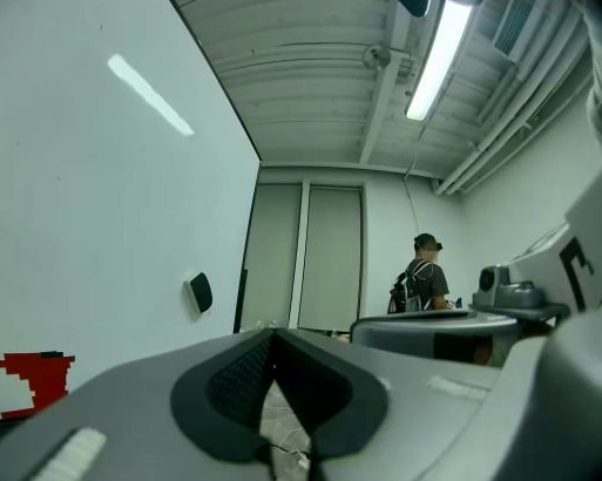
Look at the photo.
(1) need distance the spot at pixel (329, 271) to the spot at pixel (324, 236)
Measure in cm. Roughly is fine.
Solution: 41 cm
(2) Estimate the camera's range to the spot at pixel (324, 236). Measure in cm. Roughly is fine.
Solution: 208 cm
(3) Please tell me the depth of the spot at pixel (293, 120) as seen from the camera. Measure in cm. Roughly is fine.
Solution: 162 cm
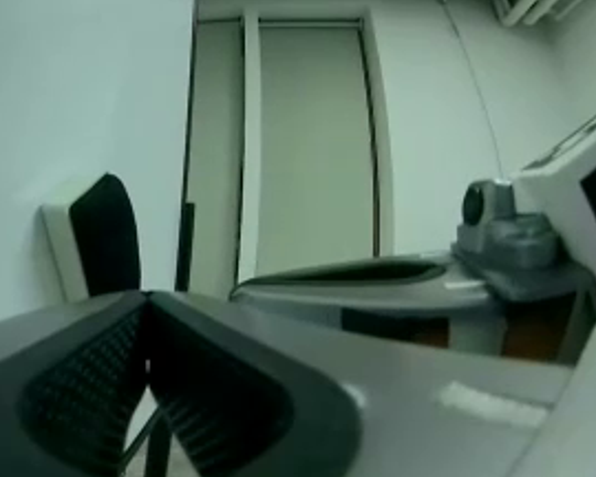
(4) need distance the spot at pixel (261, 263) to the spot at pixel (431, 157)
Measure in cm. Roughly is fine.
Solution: 105 cm
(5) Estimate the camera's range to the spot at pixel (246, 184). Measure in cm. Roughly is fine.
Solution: 174 cm
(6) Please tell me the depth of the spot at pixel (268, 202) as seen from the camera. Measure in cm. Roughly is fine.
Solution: 184 cm
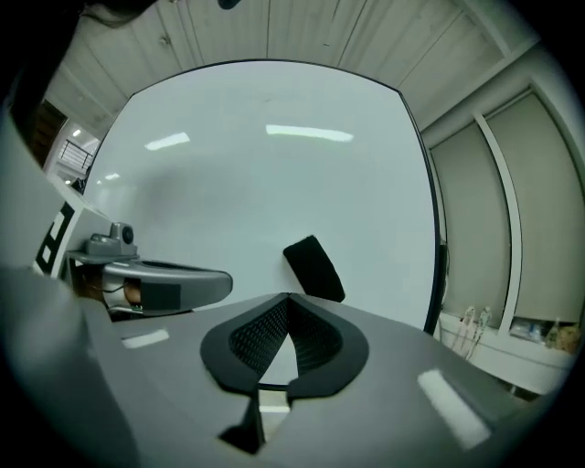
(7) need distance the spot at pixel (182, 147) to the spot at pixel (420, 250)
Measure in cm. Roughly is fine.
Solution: 58 cm
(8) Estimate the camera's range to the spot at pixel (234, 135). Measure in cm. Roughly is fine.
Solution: 23 cm
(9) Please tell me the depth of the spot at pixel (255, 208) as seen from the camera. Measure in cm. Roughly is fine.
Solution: 23 cm
